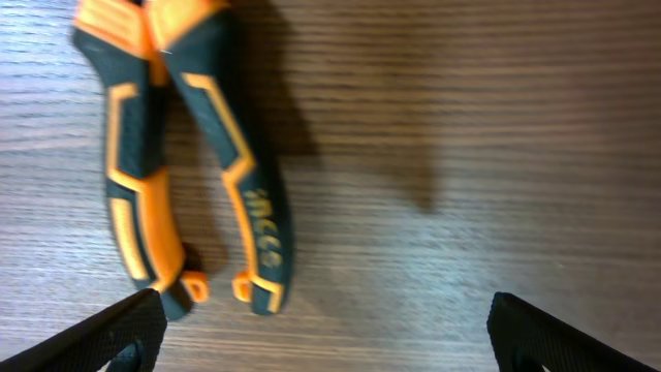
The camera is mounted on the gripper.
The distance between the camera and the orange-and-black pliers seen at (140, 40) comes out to 3.2 inches.
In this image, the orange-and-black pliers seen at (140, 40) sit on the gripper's left.
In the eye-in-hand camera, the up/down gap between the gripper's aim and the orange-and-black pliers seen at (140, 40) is 2.7 inches up.
